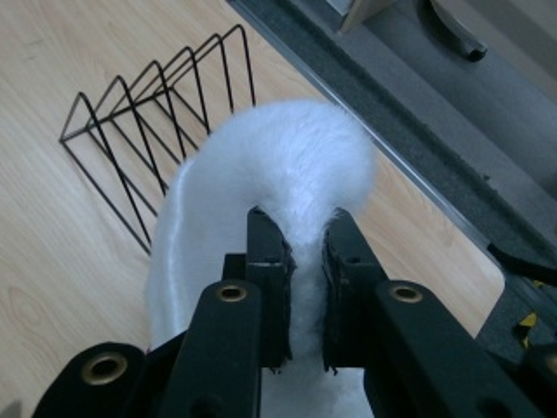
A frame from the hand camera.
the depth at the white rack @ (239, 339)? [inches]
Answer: no white rack in this image
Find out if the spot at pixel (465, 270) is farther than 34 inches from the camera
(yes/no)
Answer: no
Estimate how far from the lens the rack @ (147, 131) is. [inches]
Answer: 18.3
